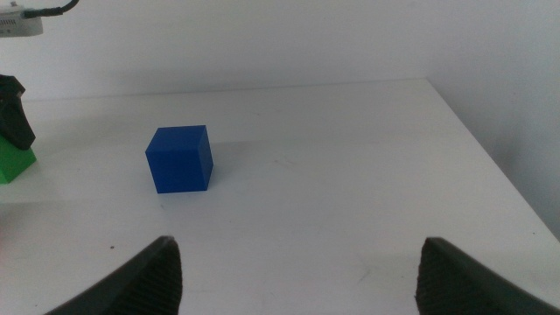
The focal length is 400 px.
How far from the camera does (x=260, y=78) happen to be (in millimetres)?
643

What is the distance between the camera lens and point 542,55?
21.40 inches

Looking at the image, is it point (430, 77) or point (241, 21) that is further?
point (430, 77)

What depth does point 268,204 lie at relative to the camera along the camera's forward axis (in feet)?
1.248

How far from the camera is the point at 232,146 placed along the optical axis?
0.482 metres

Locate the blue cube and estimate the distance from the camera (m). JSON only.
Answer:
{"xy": [181, 157], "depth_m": 0.383}

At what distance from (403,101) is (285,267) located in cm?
34.7

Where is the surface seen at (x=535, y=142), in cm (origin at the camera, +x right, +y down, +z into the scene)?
(36.5, -2.1, 57.0)

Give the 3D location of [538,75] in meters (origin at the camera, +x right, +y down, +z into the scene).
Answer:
(0.361, -0.113, 0.555)

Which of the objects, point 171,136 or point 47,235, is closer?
point 47,235

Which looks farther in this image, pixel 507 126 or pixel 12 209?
pixel 507 126

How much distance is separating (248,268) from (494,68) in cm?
53.3

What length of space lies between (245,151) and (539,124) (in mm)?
417

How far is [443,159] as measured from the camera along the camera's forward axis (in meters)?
0.432

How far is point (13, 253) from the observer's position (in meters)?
0.334

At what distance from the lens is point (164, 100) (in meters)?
0.616

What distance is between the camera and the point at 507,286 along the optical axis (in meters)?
0.087

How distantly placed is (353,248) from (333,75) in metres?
0.374
